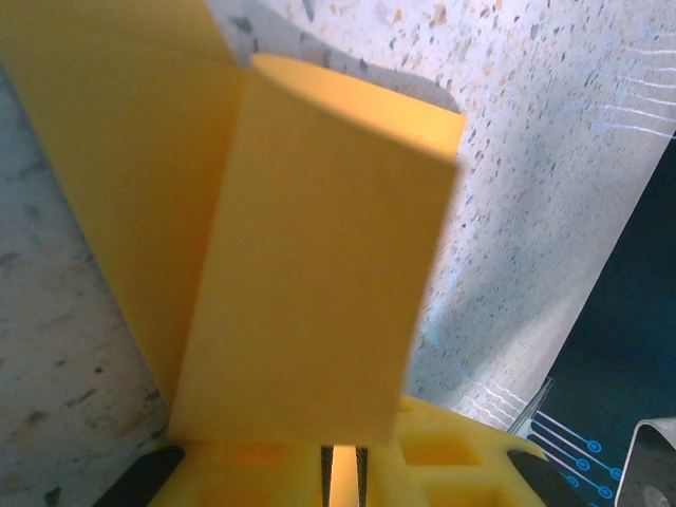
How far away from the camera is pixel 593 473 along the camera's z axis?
597 mm

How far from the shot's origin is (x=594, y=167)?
215 mm

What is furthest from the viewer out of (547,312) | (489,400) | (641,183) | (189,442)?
(641,183)

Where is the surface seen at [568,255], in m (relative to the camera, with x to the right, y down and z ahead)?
(0.152, 0.001, 0.269)

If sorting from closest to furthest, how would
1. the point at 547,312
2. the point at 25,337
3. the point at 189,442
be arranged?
the point at 25,337 < the point at 189,442 < the point at 547,312

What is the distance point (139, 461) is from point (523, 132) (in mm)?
124

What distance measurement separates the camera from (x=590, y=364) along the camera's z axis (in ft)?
1.941

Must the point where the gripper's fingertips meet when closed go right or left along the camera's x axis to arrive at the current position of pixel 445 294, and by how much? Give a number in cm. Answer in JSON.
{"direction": "right", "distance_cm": 3.3}

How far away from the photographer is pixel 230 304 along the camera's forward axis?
52 mm

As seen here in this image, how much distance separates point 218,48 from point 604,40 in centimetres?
15.2

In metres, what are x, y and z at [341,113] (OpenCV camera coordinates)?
(0.001, -0.021, 0.062)

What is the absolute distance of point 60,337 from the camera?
1.81 inches

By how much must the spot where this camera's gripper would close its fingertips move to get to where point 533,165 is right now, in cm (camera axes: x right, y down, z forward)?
(6.6, -6.4, 4.8)

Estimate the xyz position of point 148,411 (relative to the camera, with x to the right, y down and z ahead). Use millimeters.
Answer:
(-28, 23, 60)

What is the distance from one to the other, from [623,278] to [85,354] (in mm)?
661

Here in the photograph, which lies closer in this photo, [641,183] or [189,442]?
[189,442]

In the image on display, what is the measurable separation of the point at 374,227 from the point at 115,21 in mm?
34

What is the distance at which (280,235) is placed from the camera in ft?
0.165

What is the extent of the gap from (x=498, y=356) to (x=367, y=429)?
199mm

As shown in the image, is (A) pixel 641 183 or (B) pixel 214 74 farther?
(A) pixel 641 183

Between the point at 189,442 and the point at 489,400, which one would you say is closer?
the point at 189,442

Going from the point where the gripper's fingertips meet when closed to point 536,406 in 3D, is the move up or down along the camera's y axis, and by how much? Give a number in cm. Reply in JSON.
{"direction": "down", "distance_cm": 19.4}

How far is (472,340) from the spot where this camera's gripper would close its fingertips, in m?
0.104

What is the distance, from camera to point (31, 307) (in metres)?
0.042

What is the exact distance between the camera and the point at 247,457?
61mm

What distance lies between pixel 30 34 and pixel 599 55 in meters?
0.168

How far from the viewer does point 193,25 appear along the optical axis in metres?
0.042
